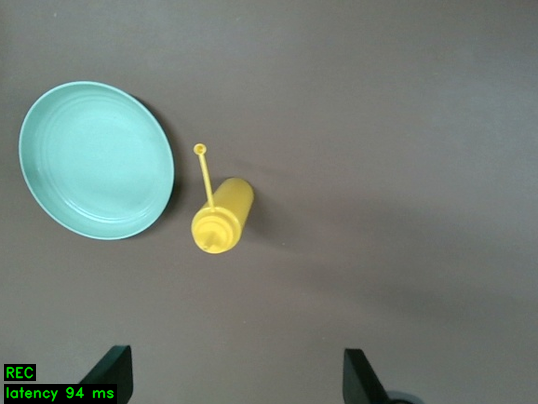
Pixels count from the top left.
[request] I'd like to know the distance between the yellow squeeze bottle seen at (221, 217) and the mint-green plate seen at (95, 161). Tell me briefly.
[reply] Somewhere around 9.4 in.
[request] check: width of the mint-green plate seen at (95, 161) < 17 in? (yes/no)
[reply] Yes
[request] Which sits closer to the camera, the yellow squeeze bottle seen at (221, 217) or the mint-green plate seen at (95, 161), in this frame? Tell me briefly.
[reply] The yellow squeeze bottle is closest.
